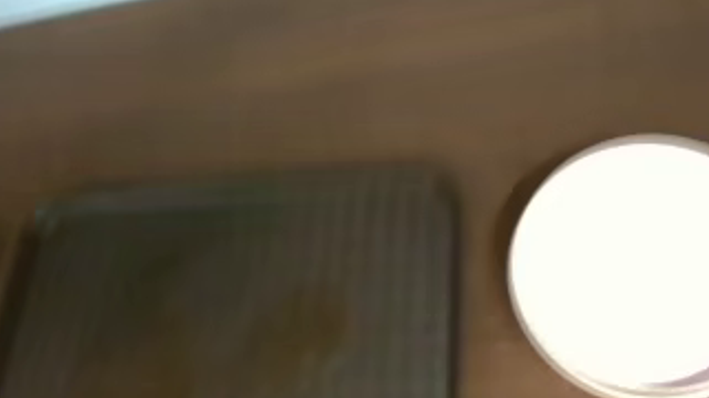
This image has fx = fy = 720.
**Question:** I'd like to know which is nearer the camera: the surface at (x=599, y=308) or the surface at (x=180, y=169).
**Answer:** It's the surface at (x=599, y=308).

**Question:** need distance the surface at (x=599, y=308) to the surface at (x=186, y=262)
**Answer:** Roughly 345 millimeters.

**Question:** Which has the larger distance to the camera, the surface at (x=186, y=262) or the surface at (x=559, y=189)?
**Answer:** That would be the surface at (x=186, y=262).

